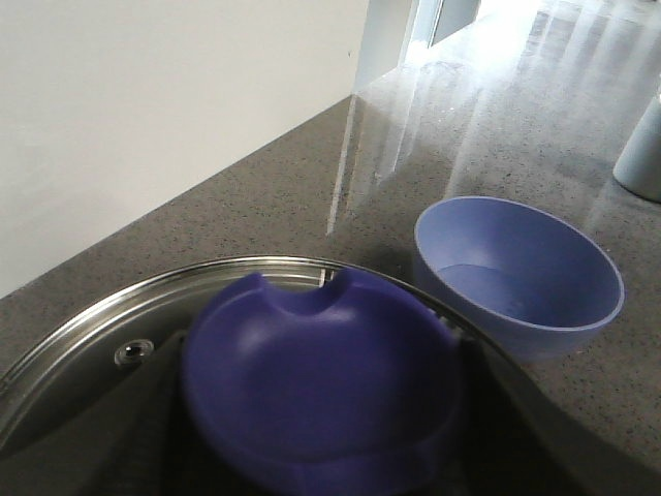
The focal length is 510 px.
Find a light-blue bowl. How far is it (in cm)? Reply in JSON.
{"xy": [512, 268], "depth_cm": 42.7}
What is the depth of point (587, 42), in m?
1.210
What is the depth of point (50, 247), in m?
0.367
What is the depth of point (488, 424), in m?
0.090
